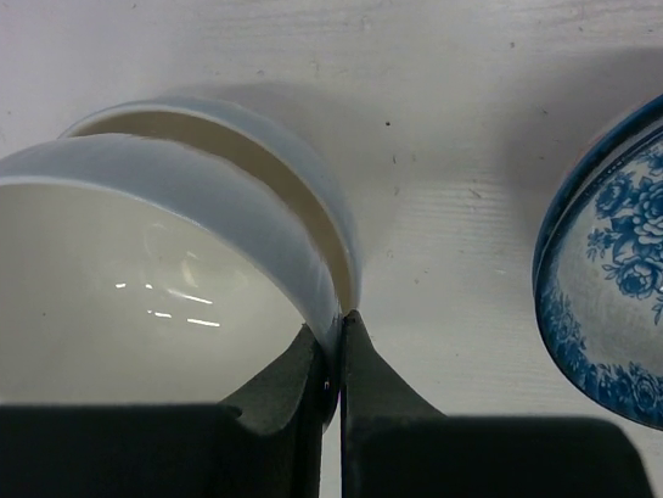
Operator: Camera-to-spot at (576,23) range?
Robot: ~158 millimetres.
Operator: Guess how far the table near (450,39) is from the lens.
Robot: ~169 millimetres.
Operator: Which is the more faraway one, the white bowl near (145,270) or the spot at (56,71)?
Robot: The spot at (56,71).
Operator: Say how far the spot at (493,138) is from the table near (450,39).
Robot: ~40 millimetres.
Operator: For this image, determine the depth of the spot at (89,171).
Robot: ~104 millimetres.
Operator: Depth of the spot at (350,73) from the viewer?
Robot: ~182 millimetres.
